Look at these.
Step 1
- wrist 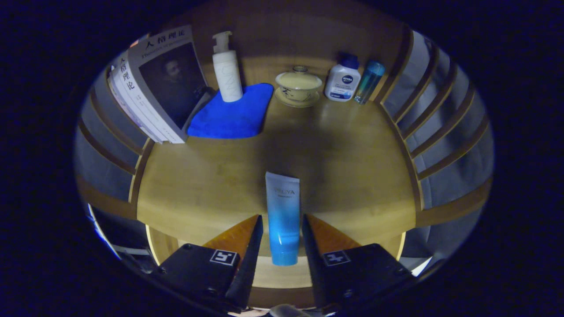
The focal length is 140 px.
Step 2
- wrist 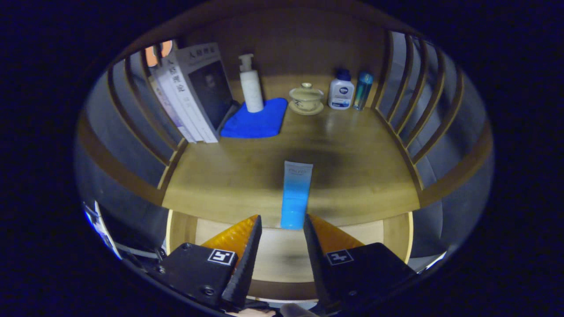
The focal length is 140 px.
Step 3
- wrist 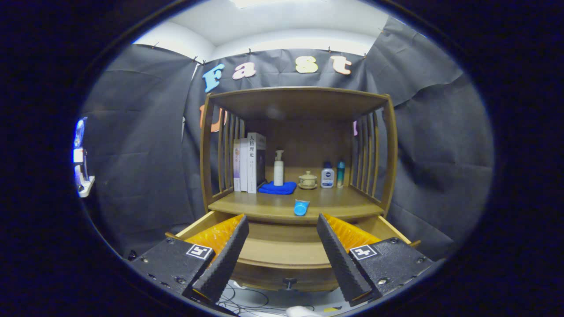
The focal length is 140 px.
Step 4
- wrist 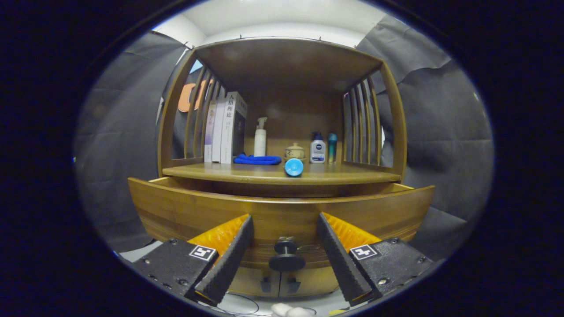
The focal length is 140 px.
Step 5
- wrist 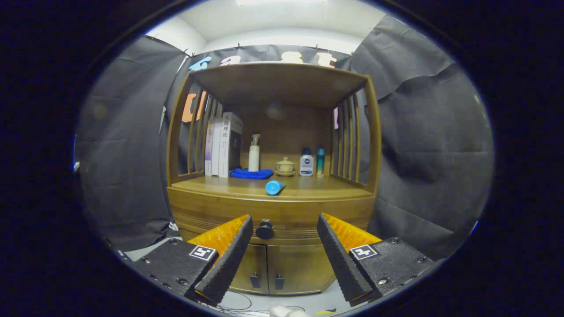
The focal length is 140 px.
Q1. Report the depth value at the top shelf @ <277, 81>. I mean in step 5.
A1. 39.5 cm

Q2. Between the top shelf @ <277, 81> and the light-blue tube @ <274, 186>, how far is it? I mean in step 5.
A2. 37.4 cm

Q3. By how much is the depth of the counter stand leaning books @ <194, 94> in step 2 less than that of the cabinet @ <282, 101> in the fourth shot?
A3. 38.0 cm

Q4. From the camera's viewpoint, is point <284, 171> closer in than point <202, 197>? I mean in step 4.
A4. no

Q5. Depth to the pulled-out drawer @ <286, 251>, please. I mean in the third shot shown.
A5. 31.4 cm

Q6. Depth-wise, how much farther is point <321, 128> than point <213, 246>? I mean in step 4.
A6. 50.9 cm

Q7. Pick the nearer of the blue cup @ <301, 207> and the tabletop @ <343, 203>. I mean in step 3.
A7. the blue cup

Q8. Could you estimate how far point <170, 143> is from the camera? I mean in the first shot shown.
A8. 21.1 cm

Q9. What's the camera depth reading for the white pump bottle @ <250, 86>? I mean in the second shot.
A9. 28.0 cm

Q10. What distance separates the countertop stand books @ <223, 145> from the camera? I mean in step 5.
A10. 47.3 cm

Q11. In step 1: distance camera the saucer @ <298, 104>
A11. 24.7 cm

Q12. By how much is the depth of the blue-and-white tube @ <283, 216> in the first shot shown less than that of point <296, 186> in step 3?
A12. 51.7 cm

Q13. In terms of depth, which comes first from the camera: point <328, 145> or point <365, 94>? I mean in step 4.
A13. point <365, 94>

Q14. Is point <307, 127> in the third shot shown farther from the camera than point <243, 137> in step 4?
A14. yes

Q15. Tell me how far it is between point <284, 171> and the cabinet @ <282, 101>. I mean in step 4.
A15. 41.6 cm

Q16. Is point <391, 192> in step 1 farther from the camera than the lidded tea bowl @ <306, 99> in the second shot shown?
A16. no

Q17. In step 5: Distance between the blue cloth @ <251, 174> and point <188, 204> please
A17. 26.4 cm

